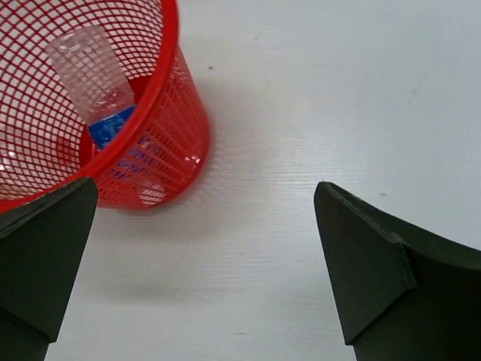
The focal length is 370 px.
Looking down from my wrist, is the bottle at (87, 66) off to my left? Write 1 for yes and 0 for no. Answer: 1
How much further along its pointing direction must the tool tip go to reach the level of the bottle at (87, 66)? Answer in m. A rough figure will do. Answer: Around 0.22 m to go.
